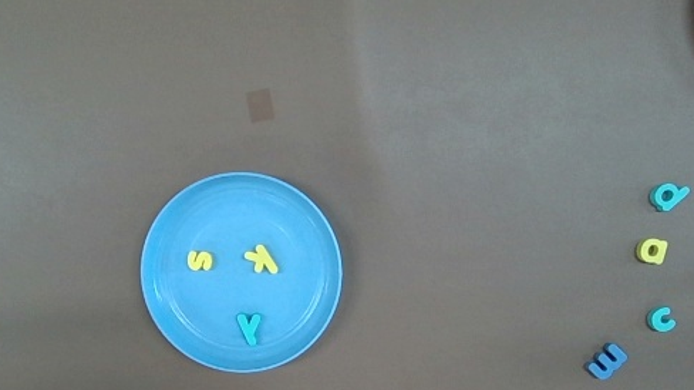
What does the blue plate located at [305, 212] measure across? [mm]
199 millimeters
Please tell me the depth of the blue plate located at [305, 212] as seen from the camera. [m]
0.543 meters
